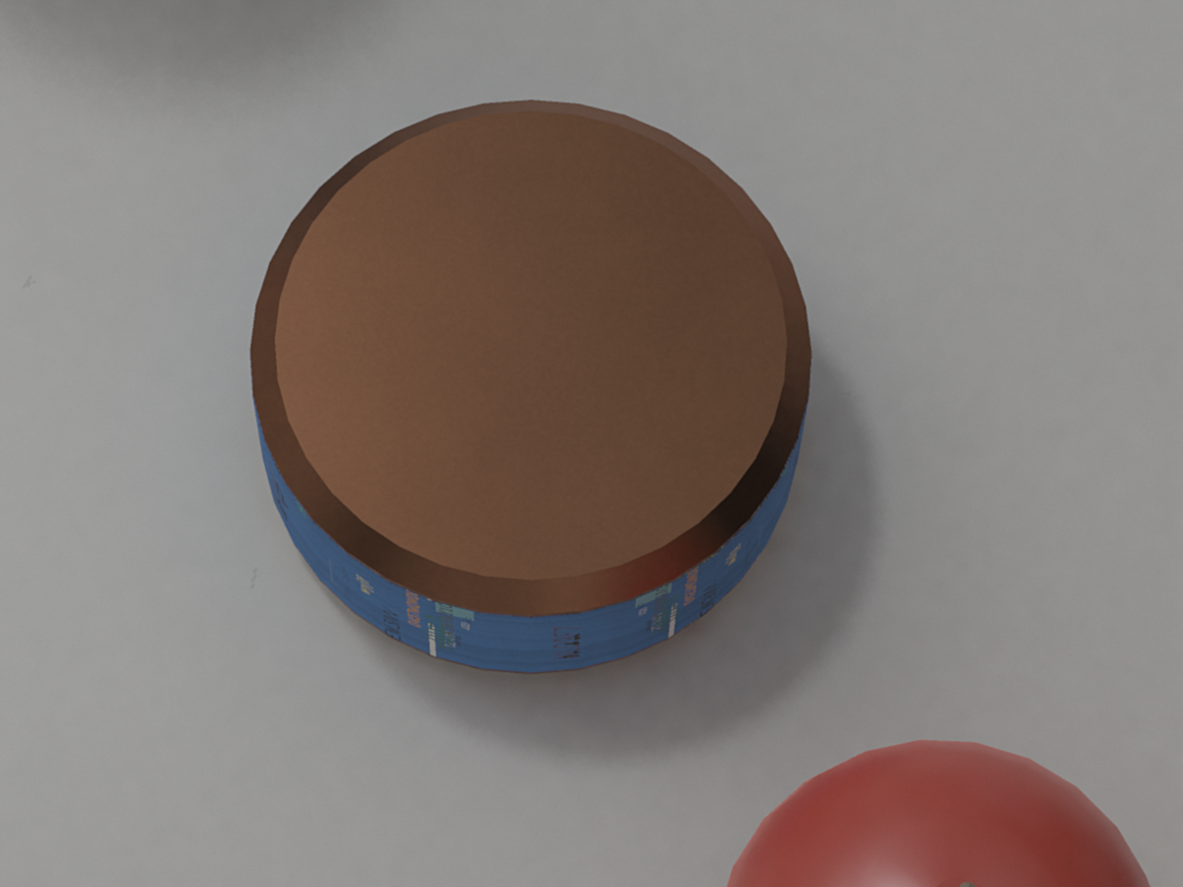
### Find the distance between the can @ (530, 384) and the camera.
585 mm from the camera.

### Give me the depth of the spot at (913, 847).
Roughly 535 mm.

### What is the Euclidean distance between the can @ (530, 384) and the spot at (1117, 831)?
Just about 110 mm.

